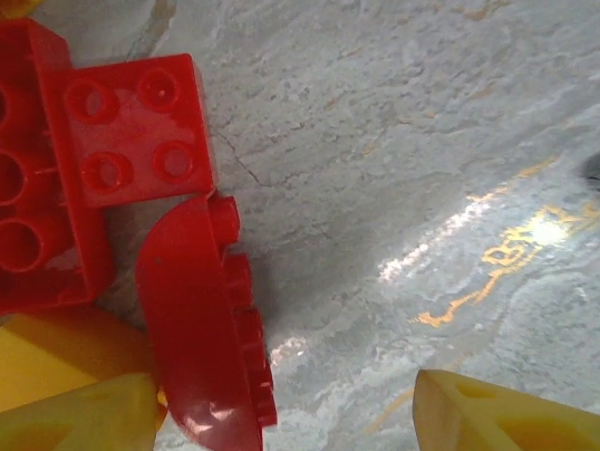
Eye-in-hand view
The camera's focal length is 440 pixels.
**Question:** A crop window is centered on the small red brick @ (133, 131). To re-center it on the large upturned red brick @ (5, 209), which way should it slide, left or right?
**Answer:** left

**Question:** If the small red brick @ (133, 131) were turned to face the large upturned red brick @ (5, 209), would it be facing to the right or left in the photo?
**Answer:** left

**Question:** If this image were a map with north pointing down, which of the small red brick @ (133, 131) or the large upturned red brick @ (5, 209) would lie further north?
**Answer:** the large upturned red brick

